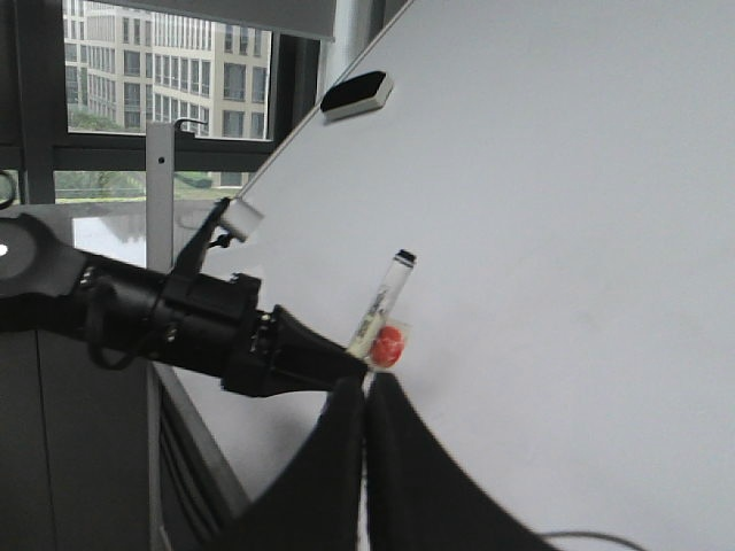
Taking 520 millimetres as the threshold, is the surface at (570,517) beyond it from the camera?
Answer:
No.
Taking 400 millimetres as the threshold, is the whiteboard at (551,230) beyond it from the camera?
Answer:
Yes.
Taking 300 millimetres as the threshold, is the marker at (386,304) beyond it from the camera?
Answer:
Yes.
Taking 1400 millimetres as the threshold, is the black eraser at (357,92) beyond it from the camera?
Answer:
No.
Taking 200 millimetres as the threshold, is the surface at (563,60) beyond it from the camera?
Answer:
Yes.
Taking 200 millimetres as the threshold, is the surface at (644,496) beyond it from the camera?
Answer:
Yes.
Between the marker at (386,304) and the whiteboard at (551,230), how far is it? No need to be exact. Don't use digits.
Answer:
One hundred eighty-one millimetres.
